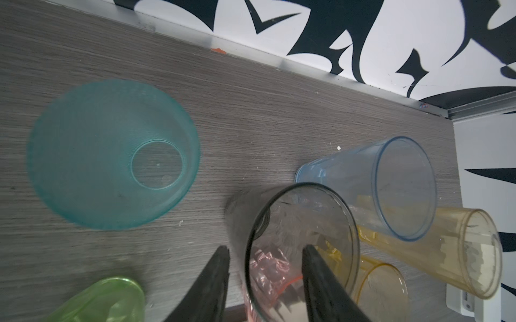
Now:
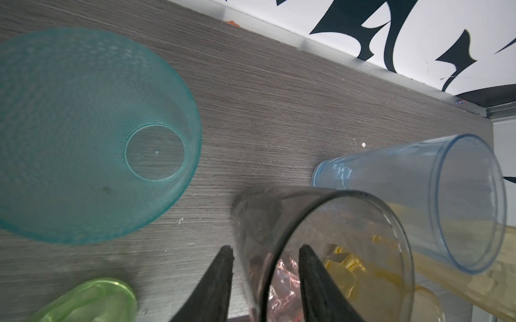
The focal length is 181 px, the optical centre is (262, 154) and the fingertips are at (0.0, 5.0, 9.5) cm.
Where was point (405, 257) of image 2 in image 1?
[353, 230]
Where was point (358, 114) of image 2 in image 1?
[333, 121]
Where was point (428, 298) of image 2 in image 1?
[391, 272]
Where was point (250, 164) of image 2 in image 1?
[239, 170]
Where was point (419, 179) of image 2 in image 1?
[365, 173]
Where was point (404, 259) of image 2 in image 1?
[352, 232]
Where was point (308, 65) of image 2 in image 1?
[286, 82]
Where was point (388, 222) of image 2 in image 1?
[338, 205]
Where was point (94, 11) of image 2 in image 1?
[101, 48]
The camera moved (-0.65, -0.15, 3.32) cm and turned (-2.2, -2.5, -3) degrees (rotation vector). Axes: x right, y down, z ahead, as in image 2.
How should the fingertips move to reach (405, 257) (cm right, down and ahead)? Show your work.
Match in image 1: (353, 230)
Lens distortion: small
Corrected for the turn = (353, 230) rotated by (2.2, 2.5, 3) degrees = (358, 228)
Shift in x = 358 − 405 = -47 px
Pixels from centre = 358 − 262 = 96 px
Depth = (focal length × move right − pixels from centre × move ahead) / shift = (181 × (-0.65) − 96 × 3.32) / (-47) = (-117.65 − 318.72) / (-47) = -436.37 / (-47) = 9.3 cm
Right of the camera ≈ 7.4 cm
Down from the camera ≈ 5.0 cm
From the fingertips = (right, down, depth) − fingertips = (7.4, 5.0, 9.3) − (0.0, 5.0, 9.5) = (7.4, 0.0, -0.2) cm
Between the fingers? no
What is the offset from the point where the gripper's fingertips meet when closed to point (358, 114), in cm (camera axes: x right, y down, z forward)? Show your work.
Match in image 1: (333, 121)
Lens distortion: small, but non-square pixels can throw off triangulation
Estimated depth ≈ 27.2 cm
Right of the camera ≈ 14.5 cm
Down from the camera ≈ -5.7 cm
From the fingertips = (right, down, depth) − fingertips = (14.5, -5.7, 27.2) − (0.0, 5.0, 9.5) = (14.5, -10.7, 17.7) cm
Between the fingers? no
